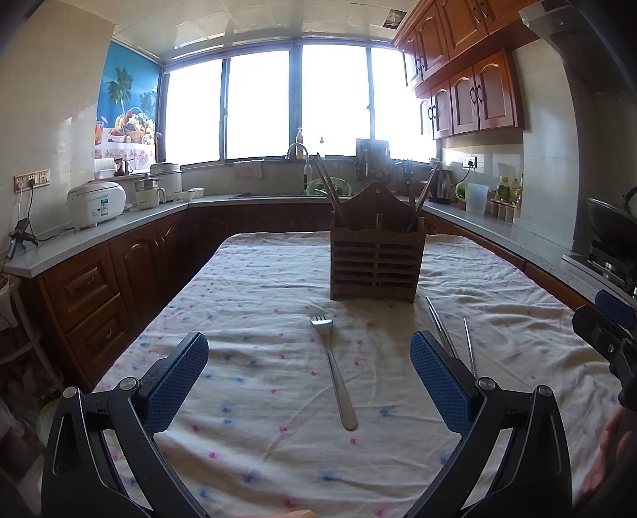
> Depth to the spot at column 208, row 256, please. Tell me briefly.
About 151.6 cm from the camera.
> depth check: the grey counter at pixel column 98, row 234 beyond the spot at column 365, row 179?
no
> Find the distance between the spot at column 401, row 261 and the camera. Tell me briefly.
Approximately 35.4 cm.
